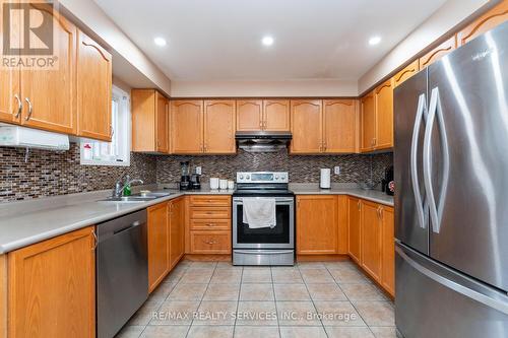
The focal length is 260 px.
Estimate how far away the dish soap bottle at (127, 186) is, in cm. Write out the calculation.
Endpoints: (126, 175), (126, 196)
True size ≈ 22.3 cm
Size in the image = 196 - 175 = 21 px
Distance = focal length * true size / size in the image = 260 * 22.3 / 21 = 276.1 cm
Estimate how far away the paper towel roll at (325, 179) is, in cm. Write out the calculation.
Endpoints: (325, 168), (325, 189)
True size ≈ 29.6 cm
Size in the image = 189 - 168 = 21 px
Distance = focal length * true size / size in the image = 260 * 29.6 / 21 = 366.5 cm
